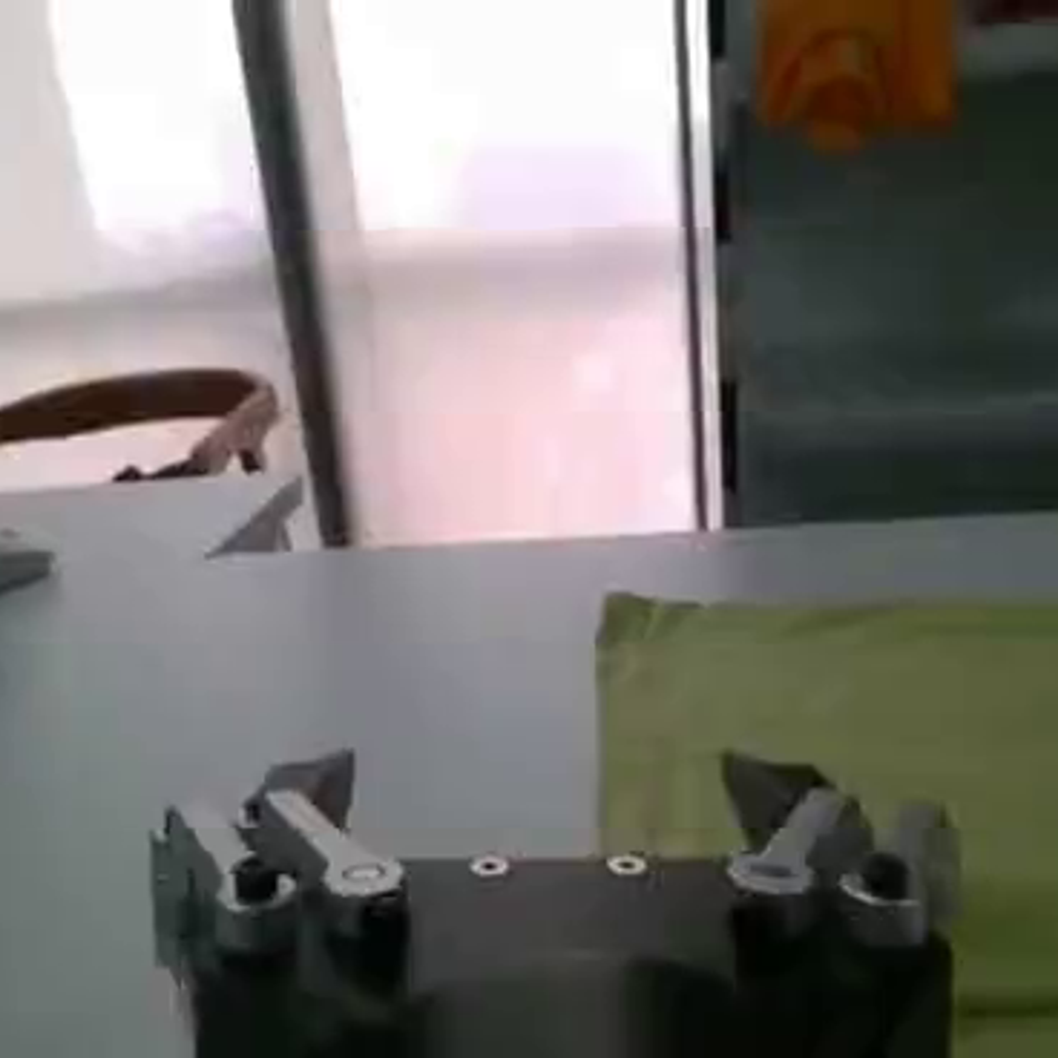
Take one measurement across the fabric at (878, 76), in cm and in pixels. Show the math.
Real span ≈ 18.2 cm
Edges: (760, 76), (955, 76)
Apparent span = 955 − 760 = 195 px
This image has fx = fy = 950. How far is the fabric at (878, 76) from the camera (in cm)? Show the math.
Depth = focal length × real span / apparent span = 950 × 18.2 / 195 = 88.7 cm
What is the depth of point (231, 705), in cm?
41.2
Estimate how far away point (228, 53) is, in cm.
159.9
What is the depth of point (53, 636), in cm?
50.8
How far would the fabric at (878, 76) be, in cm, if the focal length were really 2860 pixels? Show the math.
Depth = focal length × real span / apparent span = 2860 × 18.2 / 195 = 266.9 cm
